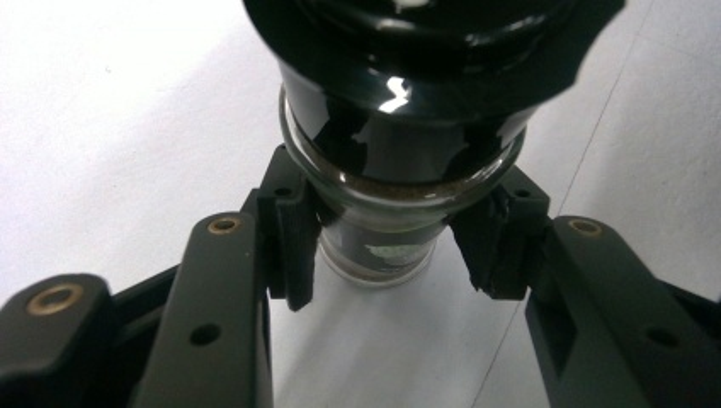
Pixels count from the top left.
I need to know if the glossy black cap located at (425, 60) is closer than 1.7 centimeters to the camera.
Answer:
No.
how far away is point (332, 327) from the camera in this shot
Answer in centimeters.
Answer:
12.3
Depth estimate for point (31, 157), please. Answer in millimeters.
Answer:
145
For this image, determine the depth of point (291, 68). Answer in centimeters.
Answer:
3.3
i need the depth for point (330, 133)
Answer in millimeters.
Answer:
43
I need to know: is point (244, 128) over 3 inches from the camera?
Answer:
Yes.
